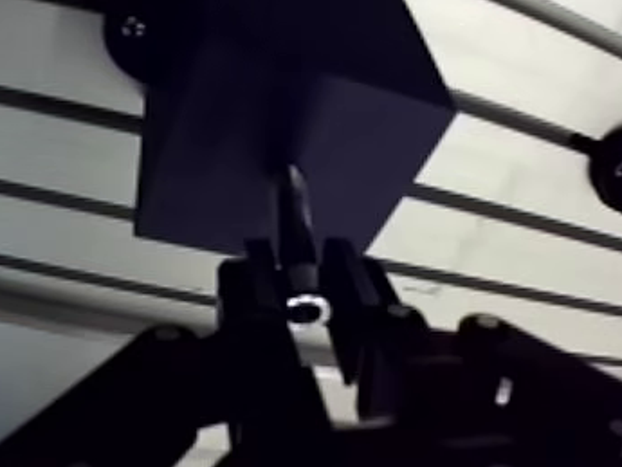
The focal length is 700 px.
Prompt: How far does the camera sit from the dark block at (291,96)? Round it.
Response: Around 18 centimeters.

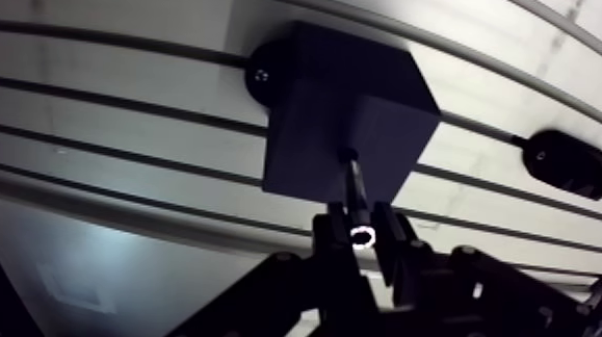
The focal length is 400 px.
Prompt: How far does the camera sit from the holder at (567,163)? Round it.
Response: Around 27 centimeters.

